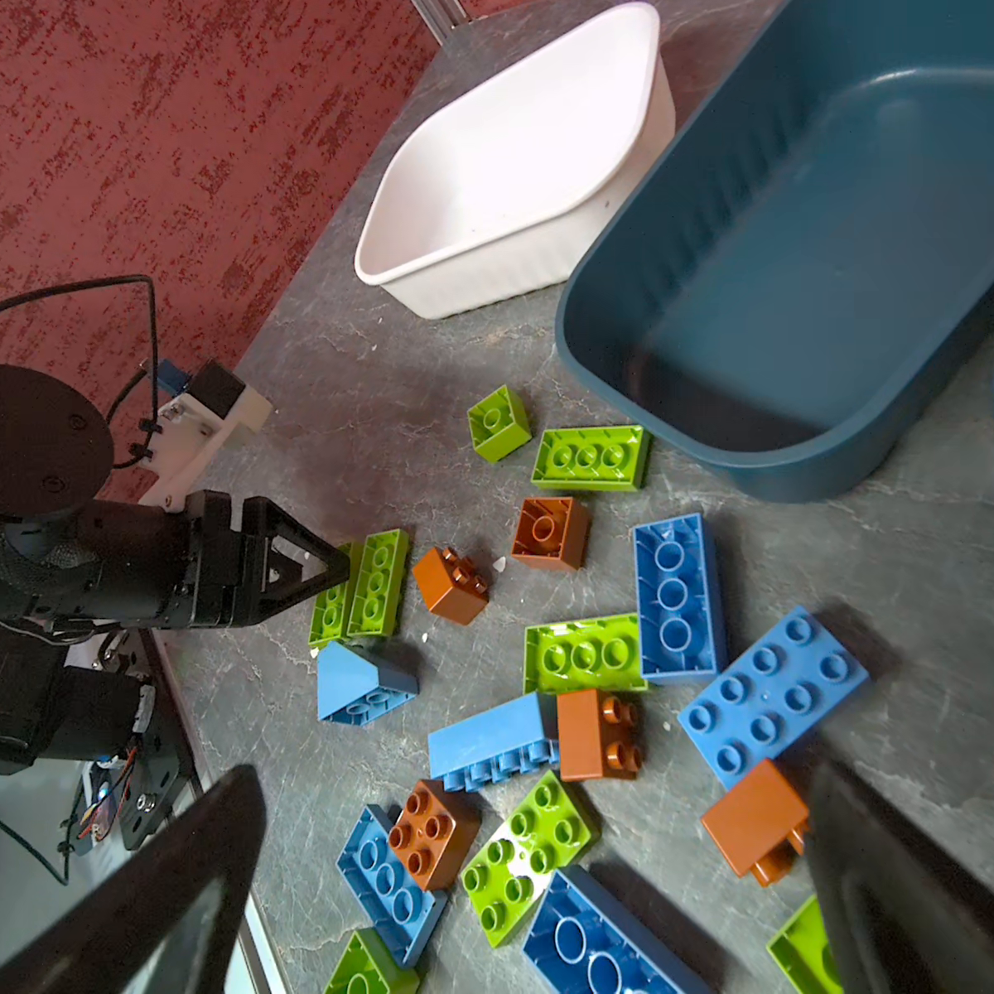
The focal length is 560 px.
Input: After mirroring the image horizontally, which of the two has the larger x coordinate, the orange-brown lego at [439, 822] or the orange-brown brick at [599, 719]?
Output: the orange-brown lego
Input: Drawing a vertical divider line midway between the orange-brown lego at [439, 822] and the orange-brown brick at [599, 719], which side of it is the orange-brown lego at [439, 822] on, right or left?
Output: left
